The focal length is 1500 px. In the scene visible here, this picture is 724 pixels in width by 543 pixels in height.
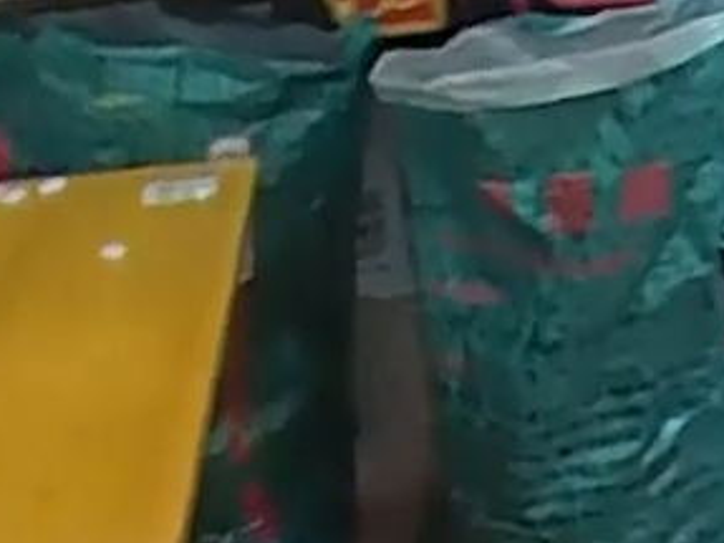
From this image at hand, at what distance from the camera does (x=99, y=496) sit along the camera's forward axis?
1.357 meters

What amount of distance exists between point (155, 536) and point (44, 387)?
20.0cm

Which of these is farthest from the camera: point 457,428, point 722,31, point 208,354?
point 208,354

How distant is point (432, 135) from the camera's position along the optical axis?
1.098m

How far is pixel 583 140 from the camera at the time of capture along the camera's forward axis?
107.6 cm

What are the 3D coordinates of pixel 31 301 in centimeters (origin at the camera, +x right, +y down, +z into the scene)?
(-26.2, 2.4, 121.3)

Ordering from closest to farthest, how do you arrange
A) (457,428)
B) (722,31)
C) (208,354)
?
(722,31), (457,428), (208,354)

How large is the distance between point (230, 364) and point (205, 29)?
286 mm

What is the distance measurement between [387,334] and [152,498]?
25.9cm

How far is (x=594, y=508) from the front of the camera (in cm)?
119.7

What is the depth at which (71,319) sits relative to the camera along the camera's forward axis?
1.228 metres

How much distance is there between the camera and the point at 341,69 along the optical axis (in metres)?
1.262

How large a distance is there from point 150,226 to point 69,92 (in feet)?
0.477

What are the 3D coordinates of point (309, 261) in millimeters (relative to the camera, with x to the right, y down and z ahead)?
(-45, -9, 1283)

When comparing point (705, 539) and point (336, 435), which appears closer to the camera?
point (705, 539)

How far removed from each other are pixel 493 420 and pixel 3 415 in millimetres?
421

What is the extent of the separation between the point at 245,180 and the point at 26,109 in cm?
20.7

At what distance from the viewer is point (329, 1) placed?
124.4 cm

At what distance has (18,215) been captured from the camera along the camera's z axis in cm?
114.9

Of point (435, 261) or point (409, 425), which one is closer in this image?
point (435, 261)

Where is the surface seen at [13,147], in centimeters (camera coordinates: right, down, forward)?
(-30.3, -10.8, 133.3)

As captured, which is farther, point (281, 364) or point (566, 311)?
point (281, 364)

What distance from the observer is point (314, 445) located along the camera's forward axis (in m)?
1.379
